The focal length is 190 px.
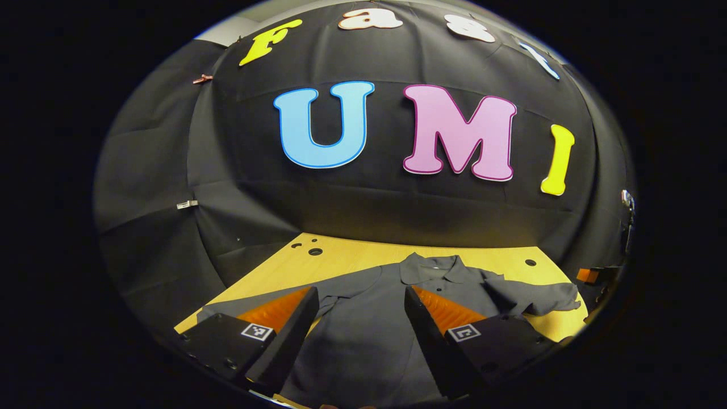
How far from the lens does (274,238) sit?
76.6 cm

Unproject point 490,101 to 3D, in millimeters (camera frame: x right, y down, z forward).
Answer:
(373, -361, 341)

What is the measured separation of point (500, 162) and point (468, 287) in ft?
1.427

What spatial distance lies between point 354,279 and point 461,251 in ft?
1.379

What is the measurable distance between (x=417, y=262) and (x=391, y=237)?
0.166 m

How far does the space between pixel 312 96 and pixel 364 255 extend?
0.628 metres

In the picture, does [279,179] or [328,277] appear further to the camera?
[279,179]

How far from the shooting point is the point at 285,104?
1.556ft

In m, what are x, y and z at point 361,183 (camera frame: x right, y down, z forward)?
(-0.006, -0.095, 0.577)

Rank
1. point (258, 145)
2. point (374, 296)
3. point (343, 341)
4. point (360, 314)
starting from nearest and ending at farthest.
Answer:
point (343, 341)
point (360, 314)
point (374, 296)
point (258, 145)

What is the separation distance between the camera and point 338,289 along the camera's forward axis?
16.89 inches

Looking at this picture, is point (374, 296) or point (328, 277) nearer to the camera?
point (374, 296)

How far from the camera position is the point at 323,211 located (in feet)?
2.213

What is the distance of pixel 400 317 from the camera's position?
1.098 ft

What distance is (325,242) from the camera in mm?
697

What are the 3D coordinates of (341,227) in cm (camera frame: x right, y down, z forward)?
(-8.7, 7.9, 70.5)

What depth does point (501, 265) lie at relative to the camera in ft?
1.577

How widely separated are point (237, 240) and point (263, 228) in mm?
151

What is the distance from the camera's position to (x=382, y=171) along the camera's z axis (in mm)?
538

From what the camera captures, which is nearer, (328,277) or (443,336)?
(443,336)

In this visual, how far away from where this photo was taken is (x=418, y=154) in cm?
48.2

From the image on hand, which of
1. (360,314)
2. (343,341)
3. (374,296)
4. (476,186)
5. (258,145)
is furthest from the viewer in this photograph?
(258,145)

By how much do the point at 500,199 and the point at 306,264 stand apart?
683mm
